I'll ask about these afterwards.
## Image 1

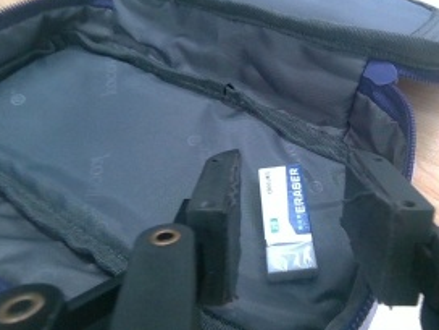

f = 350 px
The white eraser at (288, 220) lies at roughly 12.9 cm from the camera.
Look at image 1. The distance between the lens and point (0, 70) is 19.8 cm.
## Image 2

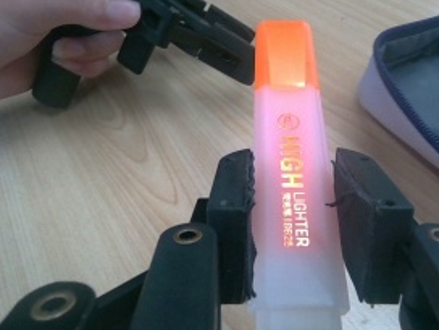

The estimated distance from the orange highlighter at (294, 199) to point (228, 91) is 17.2 cm.
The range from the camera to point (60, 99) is 24.7 cm.
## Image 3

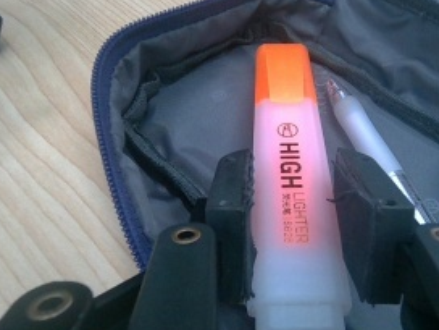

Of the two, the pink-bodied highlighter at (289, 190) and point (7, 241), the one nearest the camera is the pink-bodied highlighter at (289, 190).
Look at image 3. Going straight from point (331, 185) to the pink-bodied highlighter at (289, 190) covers 1.2 cm.
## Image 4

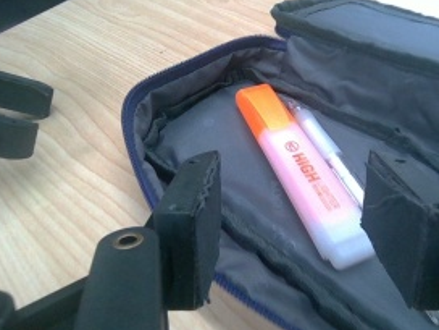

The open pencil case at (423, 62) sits 16.7 cm from the camera.
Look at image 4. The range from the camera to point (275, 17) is 23.8 cm.
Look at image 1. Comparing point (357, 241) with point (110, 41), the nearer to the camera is point (357, 241).
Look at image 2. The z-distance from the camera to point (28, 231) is 20.0 cm.
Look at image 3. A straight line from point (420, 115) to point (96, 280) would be 14.2 cm long.
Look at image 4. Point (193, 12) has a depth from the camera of 33.5 cm.
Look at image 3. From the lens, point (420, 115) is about 13.6 cm away.
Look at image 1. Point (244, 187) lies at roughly 15.1 cm from the camera.
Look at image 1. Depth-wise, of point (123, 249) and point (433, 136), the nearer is point (123, 249).
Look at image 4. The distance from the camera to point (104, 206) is 20.9 cm.
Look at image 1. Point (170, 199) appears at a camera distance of 15.3 cm.
